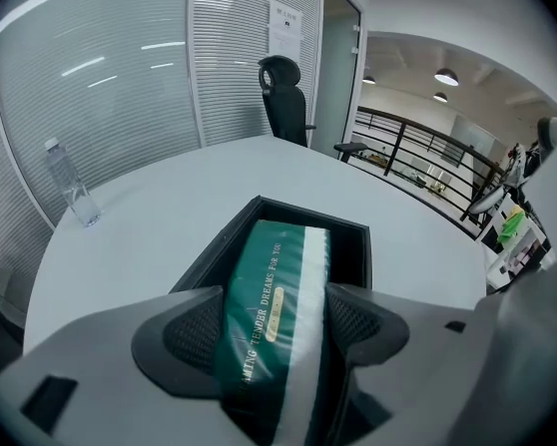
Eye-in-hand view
Input: quick check: the black open-topped holder at 353,232 or the surface at 344,167 closer to cam?
Output: the black open-topped holder at 353,232
Input: I want to know how far the green tissue pack at 273,291 is from the camera. A rough figure will do.
Output: roughly 4 inches
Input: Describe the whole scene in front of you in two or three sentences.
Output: A green and white soft pack sits between my gripper's fingers, over a black open-topped box on a white table. A clear bottle stands on the left of the table, and a black office chair is at its far side. Behind are glass partitions with blinds, a dark railing and ceiling lamps.
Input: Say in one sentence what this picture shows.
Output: My gripper is holding a green and white soft pack at a black open-topped box on a white table in an office.
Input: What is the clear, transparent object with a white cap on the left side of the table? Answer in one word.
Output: Bottle
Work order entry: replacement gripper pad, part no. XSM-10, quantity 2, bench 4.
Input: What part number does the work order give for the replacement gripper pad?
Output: XSM-10
